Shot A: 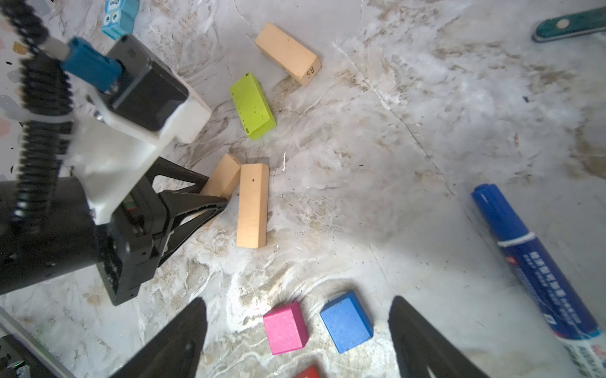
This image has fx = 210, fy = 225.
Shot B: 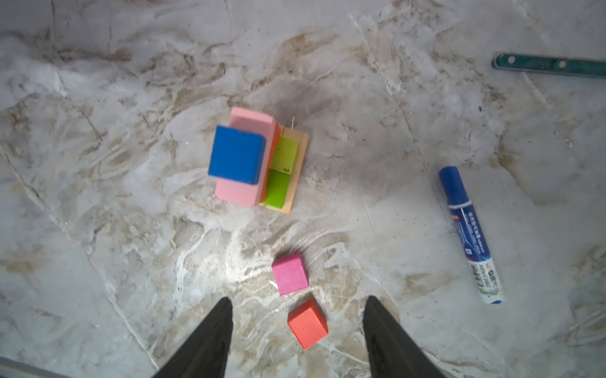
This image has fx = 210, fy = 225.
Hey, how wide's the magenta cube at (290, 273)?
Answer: 3.1 cm
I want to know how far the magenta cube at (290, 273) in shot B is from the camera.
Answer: 20.8 cm
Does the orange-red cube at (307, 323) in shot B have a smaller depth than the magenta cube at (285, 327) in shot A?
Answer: No
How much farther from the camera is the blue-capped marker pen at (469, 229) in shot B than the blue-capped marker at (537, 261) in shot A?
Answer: 7.6 cm
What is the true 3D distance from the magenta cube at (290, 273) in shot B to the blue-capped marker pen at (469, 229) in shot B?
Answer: 17.2 cm
